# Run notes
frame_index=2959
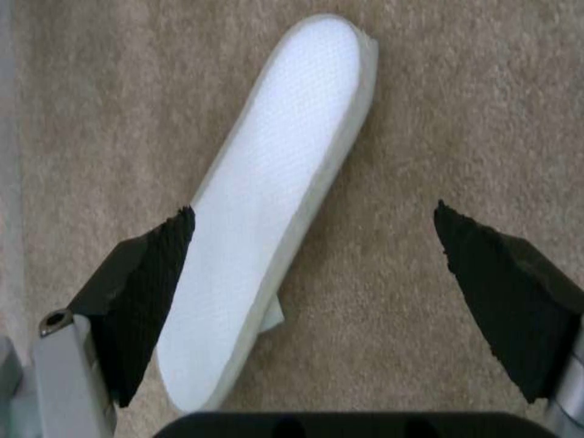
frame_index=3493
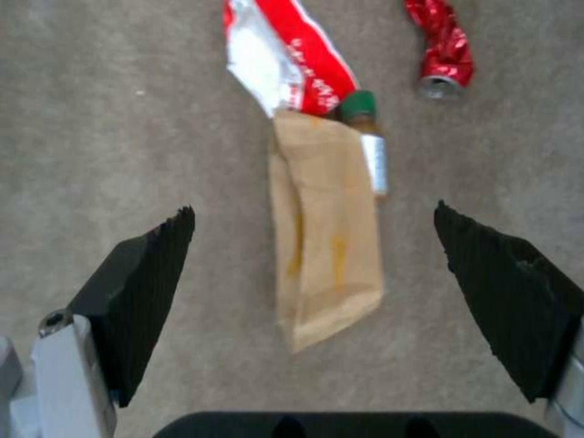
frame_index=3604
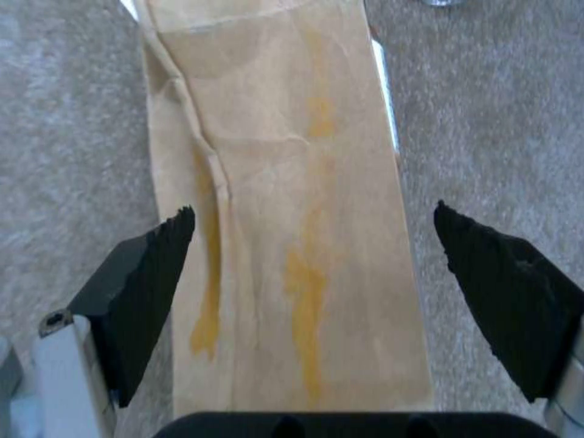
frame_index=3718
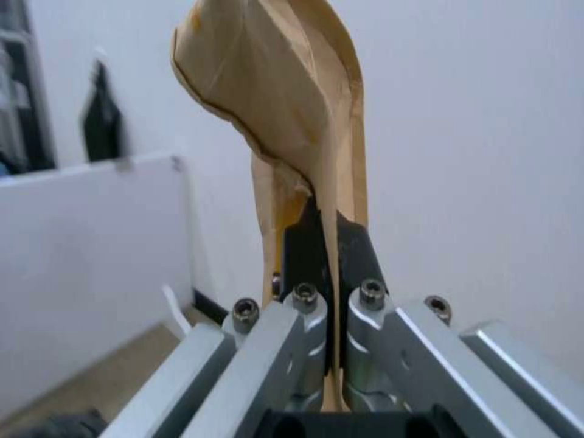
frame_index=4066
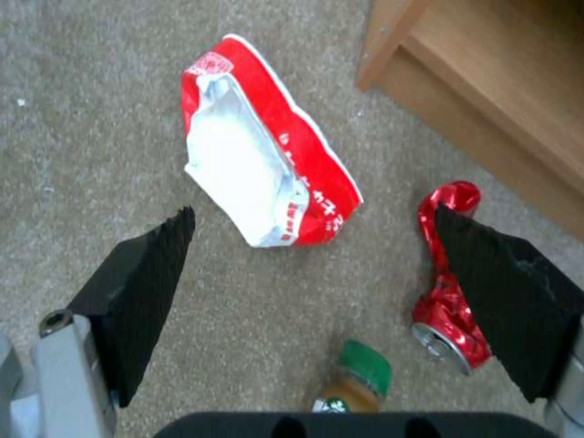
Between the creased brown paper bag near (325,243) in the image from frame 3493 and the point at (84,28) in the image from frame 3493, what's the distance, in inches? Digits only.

13.7

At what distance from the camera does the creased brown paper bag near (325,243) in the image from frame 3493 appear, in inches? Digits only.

11.8

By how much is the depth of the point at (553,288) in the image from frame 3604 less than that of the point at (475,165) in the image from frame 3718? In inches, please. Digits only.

15.7

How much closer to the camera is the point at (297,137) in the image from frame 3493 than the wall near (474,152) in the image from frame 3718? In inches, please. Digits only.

6.6

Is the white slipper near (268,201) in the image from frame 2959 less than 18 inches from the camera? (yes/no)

yes

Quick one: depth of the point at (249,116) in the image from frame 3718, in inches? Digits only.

5.2

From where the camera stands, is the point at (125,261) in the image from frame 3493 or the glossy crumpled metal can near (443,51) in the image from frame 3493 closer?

point at (125,261) in the image from frame 3493

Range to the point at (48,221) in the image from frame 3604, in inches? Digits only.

6.0

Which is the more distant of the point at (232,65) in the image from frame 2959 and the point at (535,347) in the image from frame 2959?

point at (232,65) in the image from frame 2959

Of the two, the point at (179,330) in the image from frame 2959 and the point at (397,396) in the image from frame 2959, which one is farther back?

point at (179,330) in the image from frame 2959

